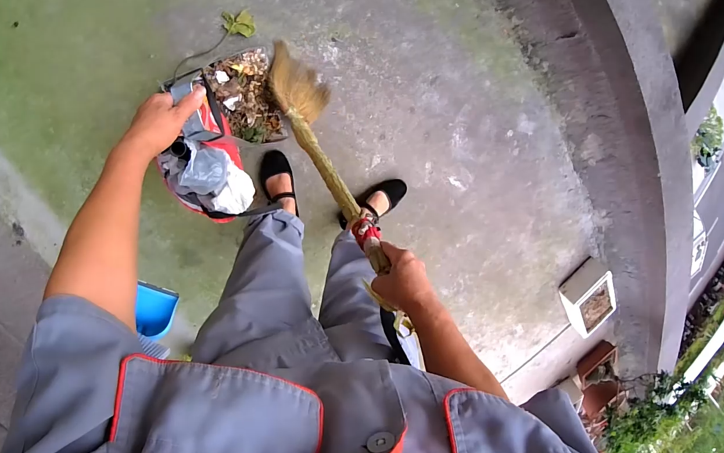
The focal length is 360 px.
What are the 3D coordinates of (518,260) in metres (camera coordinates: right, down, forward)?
(0.652, 0.132, 1.376)

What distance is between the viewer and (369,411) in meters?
0.207

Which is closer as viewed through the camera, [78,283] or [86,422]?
[86,422]

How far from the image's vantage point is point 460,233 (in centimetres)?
124.6

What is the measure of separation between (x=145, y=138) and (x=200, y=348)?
11.23 inches

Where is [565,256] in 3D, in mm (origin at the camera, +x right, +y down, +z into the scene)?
(922, 119, 1416)

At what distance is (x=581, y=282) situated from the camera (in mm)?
1429

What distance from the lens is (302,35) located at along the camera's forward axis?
88.6cm

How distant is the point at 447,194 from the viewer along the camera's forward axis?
3.831 feet

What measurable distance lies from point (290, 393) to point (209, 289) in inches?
41.20

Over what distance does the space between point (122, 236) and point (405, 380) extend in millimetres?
266

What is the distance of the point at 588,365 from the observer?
76.22 inches

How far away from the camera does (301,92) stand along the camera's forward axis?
93.8 cm

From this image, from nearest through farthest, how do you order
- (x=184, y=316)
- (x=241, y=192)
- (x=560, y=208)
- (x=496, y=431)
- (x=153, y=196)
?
(x=496, y=431), (x=241, y=192), (x=153, y=196), (x=184, y=316), (x=560, y=208)

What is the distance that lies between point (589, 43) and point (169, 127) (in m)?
1.133

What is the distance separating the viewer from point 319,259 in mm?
1150

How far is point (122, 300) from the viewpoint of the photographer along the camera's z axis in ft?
0.764

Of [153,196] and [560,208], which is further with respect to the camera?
[560,208]

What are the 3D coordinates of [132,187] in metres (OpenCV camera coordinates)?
(-0.215, -0.040, 0.287)

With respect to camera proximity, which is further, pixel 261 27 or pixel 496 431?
pixel 261 27

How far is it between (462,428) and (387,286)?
0.944 feet

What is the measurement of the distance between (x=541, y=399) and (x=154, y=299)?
1184 mm

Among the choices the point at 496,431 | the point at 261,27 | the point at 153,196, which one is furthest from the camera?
the point at 153,196
